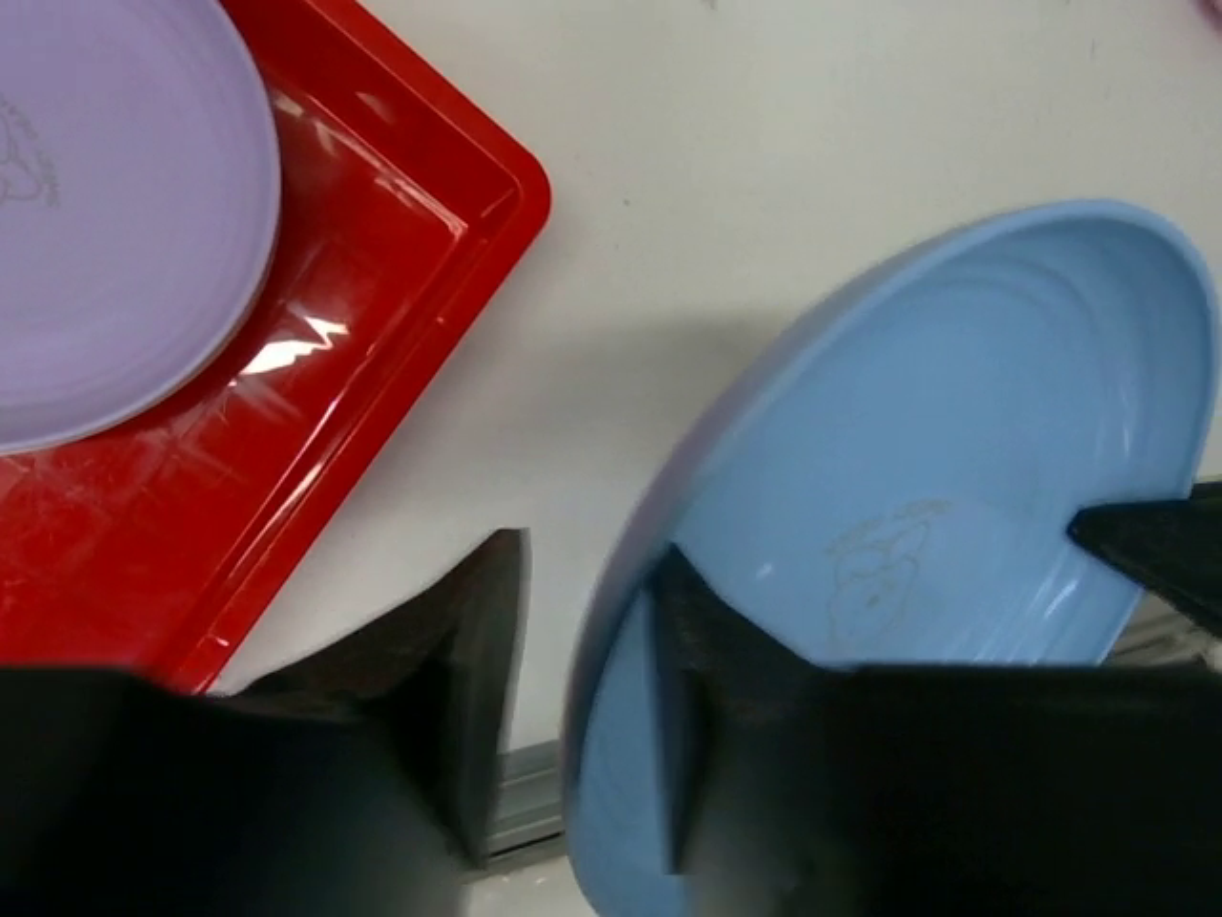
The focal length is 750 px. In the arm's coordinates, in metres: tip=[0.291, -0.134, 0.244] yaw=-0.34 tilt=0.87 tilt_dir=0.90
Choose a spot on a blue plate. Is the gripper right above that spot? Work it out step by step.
Blue plate: pixel (881, 488)
Spot straight below the gripper: (431, 464)
Gap right in the image ~ 0.086 m
Gap up in the image ~ 0.008 m (measured parallel to the ground, though from here the point appears below the landing spot)
Image right, in the arm's axes = (cos(yaw), sin(yaw)) = (cos(-0.34), sin(-0.34)) = (0.943, -0.333)
Image up, in the arm's axes = (-sin(yaw), cos(yaw)) = (0.333, 0.943)
Move = gap right * image right + gap up * image up = 0.086 * (0.943, -0.333) + 0.008 * (0.333, 0.943) = (0.084, -0.021) m
Goal = tip + move = (0.291, -0.134) + (0.084, -0.021) = (0.375, -0.155) m
Length of the move = sqrt(0.084**2 + (-0.021)**2) = 0.087 m
Lined up (within 0.02 m)? 0.087 >= 0.02, so no
